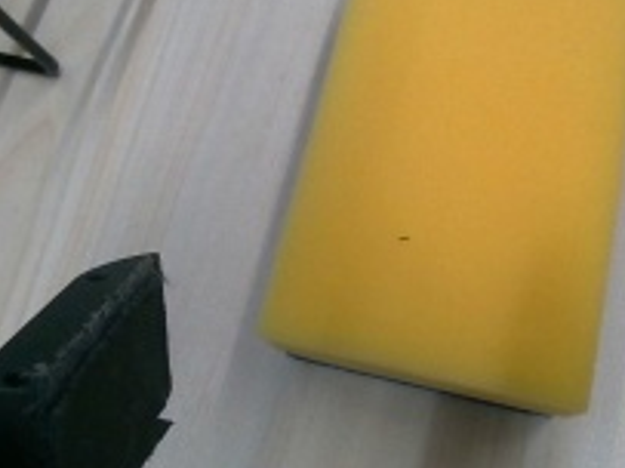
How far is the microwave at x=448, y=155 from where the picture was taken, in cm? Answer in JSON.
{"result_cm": null}

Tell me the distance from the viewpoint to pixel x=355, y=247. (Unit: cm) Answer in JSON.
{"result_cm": 14.3}

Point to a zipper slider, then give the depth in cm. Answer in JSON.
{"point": null, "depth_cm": null}

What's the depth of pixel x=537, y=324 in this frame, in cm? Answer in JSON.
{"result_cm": 13.2}

